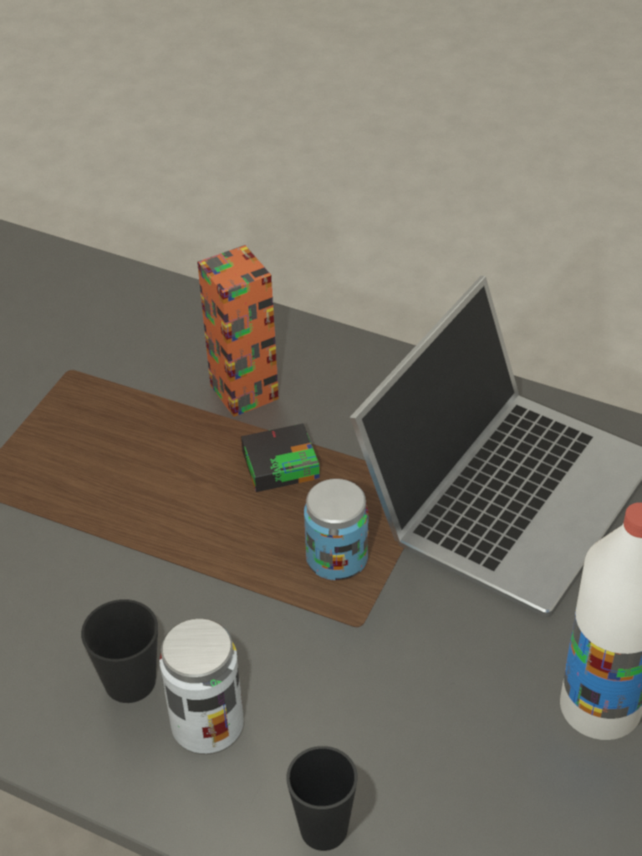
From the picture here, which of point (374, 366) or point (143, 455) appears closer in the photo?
point (143, 455)

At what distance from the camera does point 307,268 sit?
10.600 feet

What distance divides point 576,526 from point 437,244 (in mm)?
1726

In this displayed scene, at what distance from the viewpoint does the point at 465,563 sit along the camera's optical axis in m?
1.617

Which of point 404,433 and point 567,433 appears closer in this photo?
point 404,433

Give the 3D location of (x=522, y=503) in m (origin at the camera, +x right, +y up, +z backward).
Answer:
(0.247, -0.093, -1.681)

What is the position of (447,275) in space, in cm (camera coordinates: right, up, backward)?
(29.6, 35.6, -320.2)

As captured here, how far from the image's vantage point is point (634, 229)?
10.868ft

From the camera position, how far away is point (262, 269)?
1697 mm

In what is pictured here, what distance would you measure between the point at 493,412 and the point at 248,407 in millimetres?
323

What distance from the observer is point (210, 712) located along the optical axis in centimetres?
139.9

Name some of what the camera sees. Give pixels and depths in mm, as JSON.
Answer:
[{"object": "box", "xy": [280, 457], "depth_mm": 1722}]

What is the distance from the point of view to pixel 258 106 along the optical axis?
12.263ft

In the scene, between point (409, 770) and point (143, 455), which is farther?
point (143, 455)

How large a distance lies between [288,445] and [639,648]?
0.561 metres

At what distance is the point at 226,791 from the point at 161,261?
6.606 feet

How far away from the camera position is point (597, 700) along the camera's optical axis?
1.414 metres

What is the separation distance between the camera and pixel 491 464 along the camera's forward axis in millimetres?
1729
